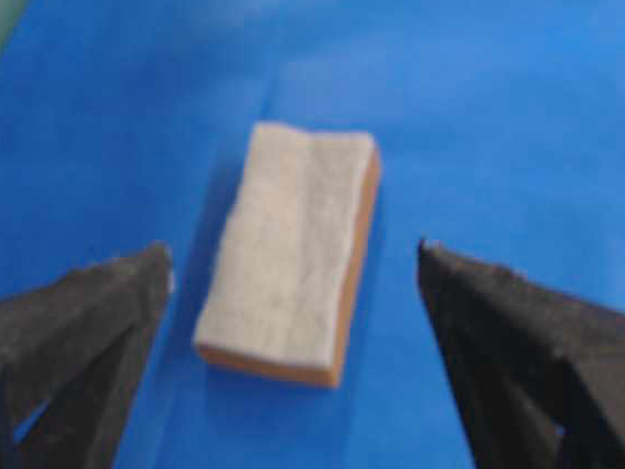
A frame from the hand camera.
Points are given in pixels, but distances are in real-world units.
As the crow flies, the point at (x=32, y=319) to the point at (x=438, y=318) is 3.3 in.
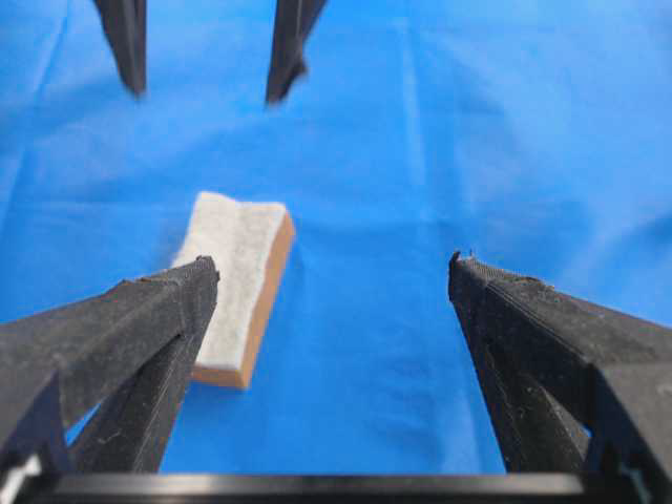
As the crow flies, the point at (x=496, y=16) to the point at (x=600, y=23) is 3.2 in.
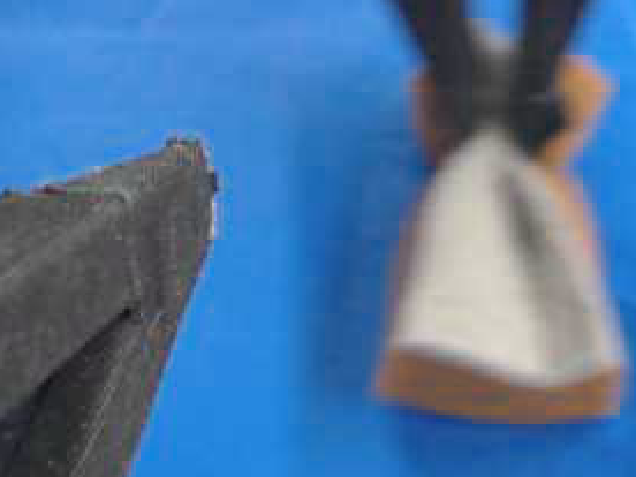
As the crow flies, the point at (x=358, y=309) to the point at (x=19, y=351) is 10.3 in.
